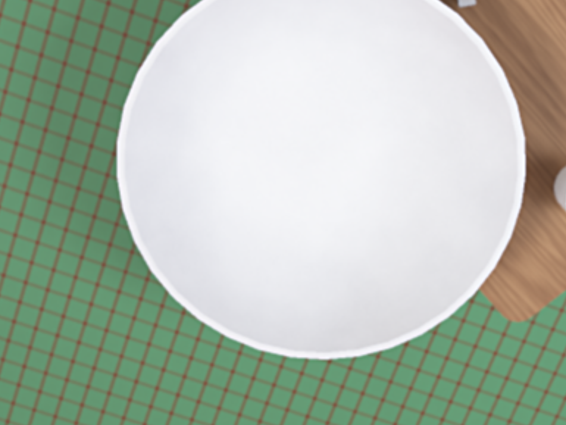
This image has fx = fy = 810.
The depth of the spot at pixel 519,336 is 44.3 cm.
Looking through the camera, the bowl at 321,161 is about 41.6 cm away.
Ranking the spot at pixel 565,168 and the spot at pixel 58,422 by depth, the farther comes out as the spot at pixel 58,422.
